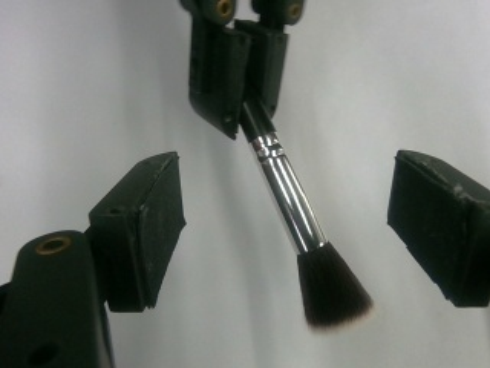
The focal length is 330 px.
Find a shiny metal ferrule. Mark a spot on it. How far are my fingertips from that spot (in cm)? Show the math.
Where the fingertips would meet: at (288, 209), depth ≈ 11.2 cm
Shiny metal ferrule: at (302, 226), depth ≈ 12.1 cm
Forward = object depth − fingertip depth = 12.1 − 11.2 = 0.9 cm
Right of the fingertips ≈ 0.6 cm
Down from the fingertips ≈ 0.7 cm
Straight-line distance = √(forward² + right² + down²) = √(0.9² + 0.6² + 0.7²) = 1.3 cm
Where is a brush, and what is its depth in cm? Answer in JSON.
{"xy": [336, 299], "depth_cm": 11.5}
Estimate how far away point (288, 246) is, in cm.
18.2
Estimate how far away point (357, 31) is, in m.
0.207
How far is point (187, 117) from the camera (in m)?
0.188
